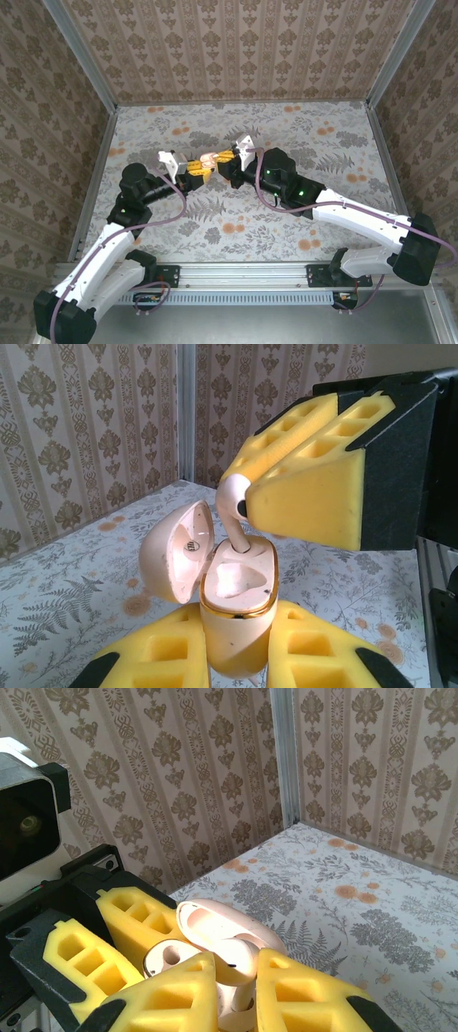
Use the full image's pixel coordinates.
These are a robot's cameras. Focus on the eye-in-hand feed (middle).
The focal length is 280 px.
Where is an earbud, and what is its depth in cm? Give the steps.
Location: (232, 498)
Opposite edges: (231, 545), (233, 474)
Apparent size = √((233 − 231)² + (545 − 474)²) = 71 px
Actual size ≈ 2.5 cm
Distance from the camera = focal length × actual size ÷ apparent size = 280 × 2.5 ÷ 71 = 9.9 cm
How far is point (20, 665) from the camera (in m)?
0.359
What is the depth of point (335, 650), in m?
0.062
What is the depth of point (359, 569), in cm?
58.4
